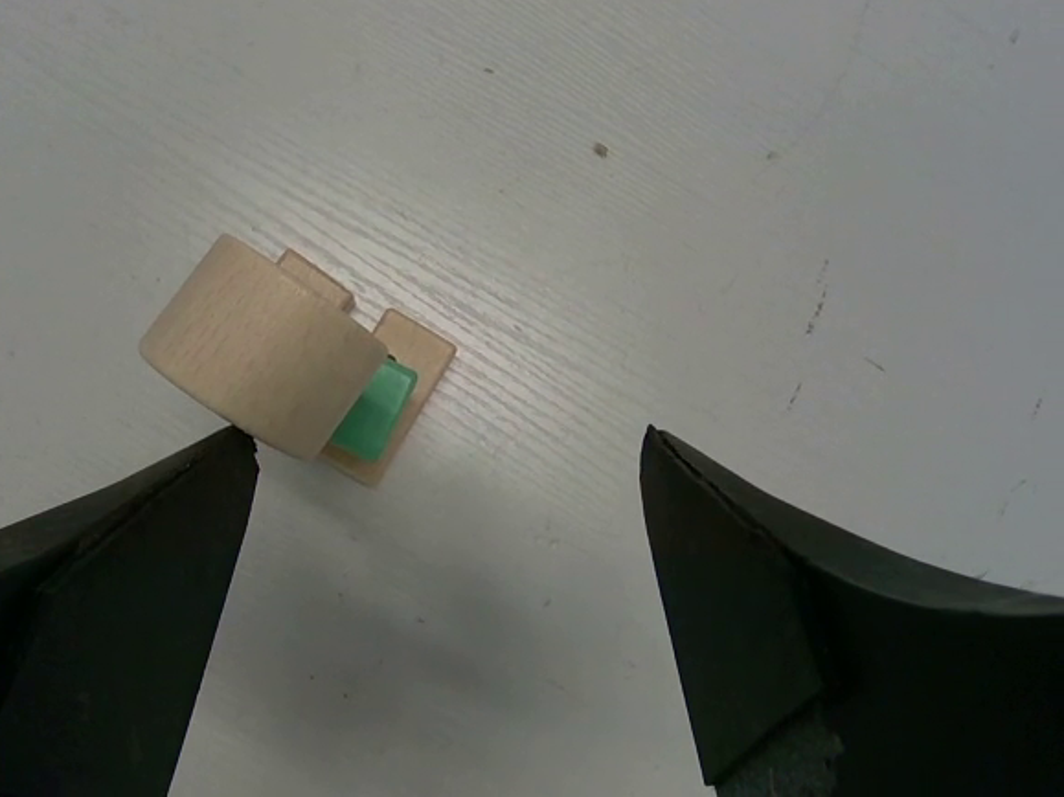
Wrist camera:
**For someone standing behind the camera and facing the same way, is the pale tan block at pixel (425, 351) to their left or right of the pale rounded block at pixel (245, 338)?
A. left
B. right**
B.

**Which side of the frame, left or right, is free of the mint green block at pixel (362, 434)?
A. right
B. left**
A.

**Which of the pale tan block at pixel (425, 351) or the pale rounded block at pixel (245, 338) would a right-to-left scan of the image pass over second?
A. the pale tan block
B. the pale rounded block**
B.

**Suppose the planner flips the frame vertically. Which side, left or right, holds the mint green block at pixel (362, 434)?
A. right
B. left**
B.

